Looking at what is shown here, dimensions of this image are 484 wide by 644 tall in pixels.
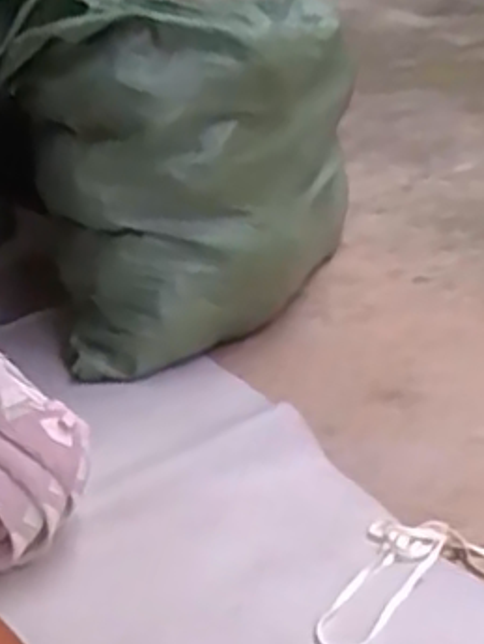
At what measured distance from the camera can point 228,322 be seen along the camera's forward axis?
1468mm

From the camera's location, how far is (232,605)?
3.614 feet

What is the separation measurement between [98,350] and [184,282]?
172 mm

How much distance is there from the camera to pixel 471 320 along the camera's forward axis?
163.9cm

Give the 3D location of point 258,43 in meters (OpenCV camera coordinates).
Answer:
(0.019, -0.347, 1.393)

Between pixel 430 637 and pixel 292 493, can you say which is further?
pixel 292 493

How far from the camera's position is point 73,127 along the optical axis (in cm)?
141.7

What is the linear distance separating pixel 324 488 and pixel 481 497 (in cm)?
18.3

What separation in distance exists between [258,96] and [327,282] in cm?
39.3

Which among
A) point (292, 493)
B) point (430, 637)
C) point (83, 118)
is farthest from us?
point (83, 118)

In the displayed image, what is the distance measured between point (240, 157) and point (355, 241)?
1.344 ft

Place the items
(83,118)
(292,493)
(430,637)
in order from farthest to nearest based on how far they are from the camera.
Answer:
(83,118) > (292,493) > (430,637)

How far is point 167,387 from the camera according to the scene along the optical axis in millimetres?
1514

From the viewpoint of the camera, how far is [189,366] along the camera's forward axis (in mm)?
1558

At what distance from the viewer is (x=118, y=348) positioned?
1521 millimetres

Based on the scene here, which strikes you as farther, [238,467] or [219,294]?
[219,294]

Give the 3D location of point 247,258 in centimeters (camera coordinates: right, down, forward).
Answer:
(0.6, -8.3, 143.8)

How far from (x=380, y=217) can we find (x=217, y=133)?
2.311 ft

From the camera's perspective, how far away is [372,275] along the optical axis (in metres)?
1.822

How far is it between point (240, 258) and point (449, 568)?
507 mm

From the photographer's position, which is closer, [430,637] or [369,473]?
[430,637]

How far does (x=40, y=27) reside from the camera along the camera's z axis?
139.5cm

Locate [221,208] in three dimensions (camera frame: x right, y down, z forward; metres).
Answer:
(-0.028, -0.145, 1.402)
